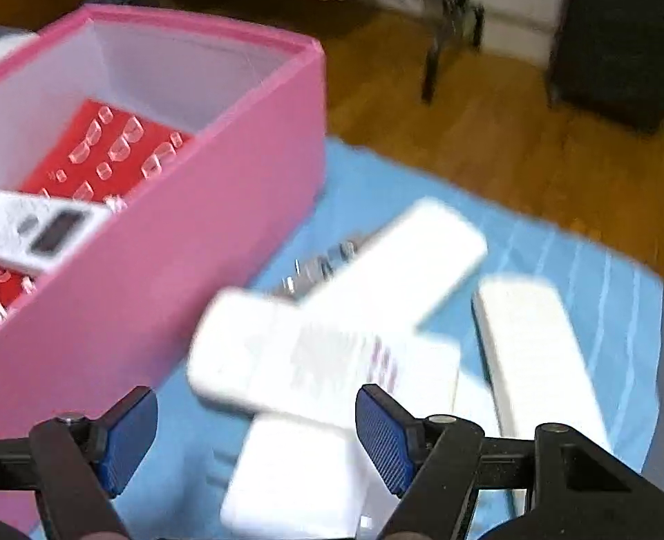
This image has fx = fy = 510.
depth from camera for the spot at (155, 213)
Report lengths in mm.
205 millimetres.
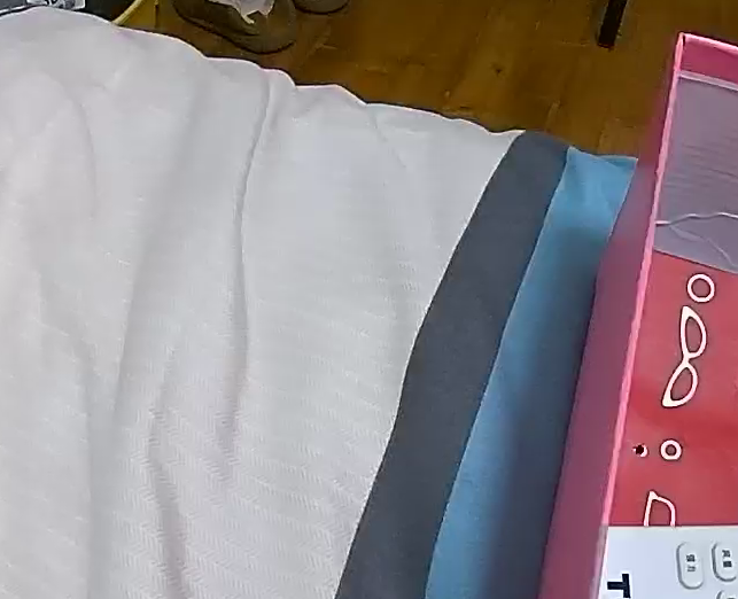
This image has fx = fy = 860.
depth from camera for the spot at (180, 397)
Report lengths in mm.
287 millimetres.
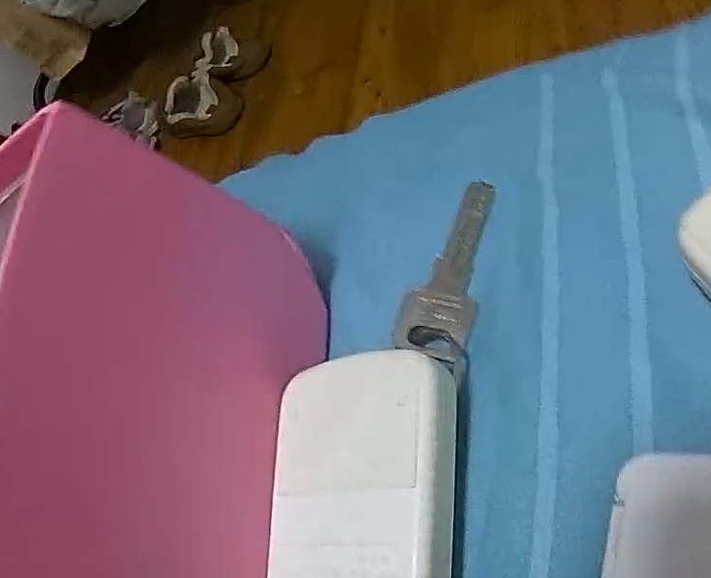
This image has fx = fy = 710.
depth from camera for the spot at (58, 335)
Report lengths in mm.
154 millimetres.
